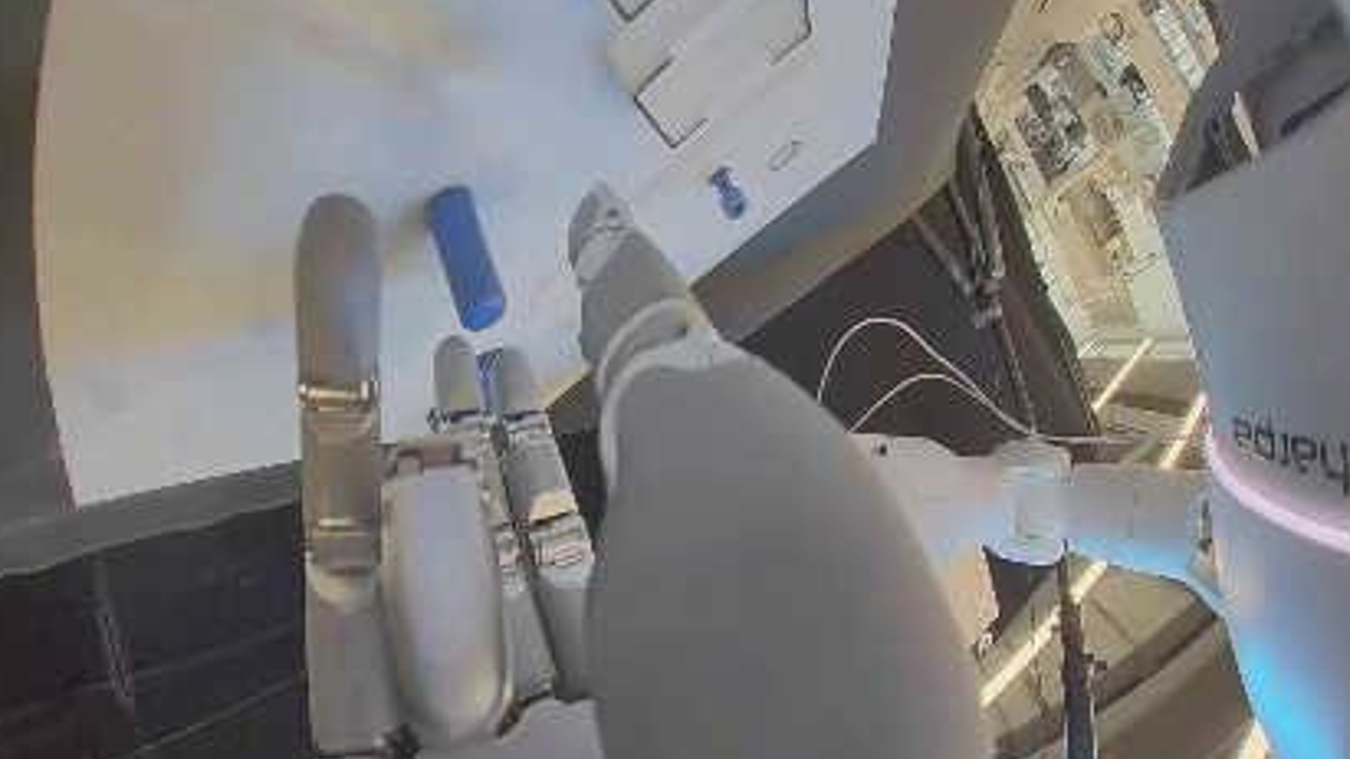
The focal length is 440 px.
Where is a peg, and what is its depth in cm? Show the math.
Location: (468, 257)
Endpoints: (444, 192), (488, 326)
Size in pixels = sqrt((488 - 444)^2 + (326 - 192)^2) = 141 px
Physical size: about 4.2 cm
Depth = focal length * physical size / size in pixels = 440 * 4.2 / 141 = 13.1 cm
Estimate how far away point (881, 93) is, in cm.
23.6
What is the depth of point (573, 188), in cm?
18.4
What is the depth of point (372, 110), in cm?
10.0
